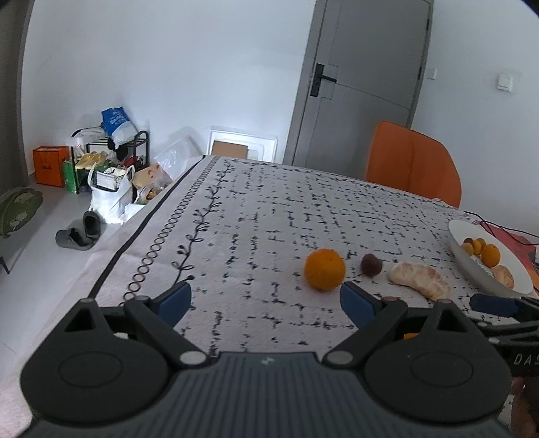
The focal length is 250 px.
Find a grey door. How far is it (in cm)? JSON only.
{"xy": [364, 80], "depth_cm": 141.1}
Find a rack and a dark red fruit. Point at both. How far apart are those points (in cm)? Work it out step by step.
Rack: at (145, 143), depth ≈ 160.2 cm
Dark red fruit: at (371, 264), depth ≈ 25.0 cm
Gap across the image ≈ 118.0 cm
Depth gap = 160.2 − 25.0 = 135.2 cm
Distance = √(gap across the image² + depth gap²) = √(118.0² + 135.2²) = 179.5 cm
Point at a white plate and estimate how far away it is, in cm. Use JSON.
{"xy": [472, 266], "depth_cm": 25.4}
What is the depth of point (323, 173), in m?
0.53
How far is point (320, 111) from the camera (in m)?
1.54
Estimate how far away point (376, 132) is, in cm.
73.4
